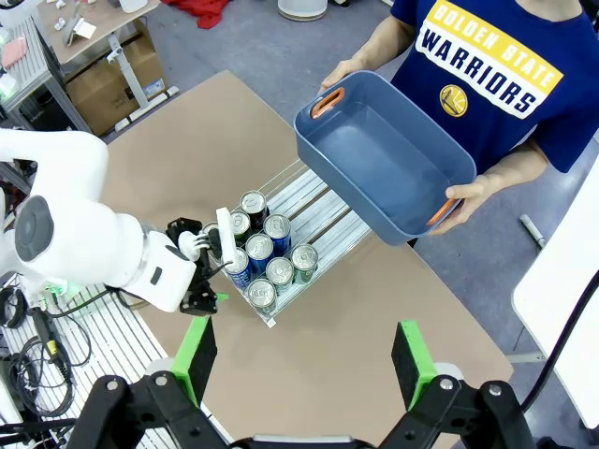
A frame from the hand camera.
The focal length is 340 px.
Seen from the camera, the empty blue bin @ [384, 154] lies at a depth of 61.7 cm.
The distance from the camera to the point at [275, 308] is 71.7 cm.
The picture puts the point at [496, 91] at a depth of 48.3 cm.
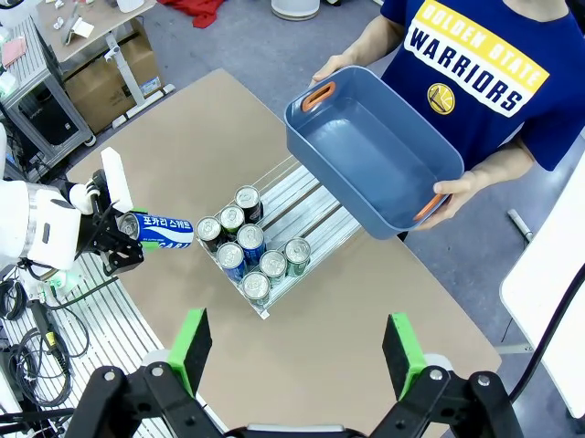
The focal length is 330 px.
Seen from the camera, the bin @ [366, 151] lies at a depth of 61.8 cm.
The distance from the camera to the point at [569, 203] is 85.1 cm.
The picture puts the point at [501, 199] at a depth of 182.2 cm.
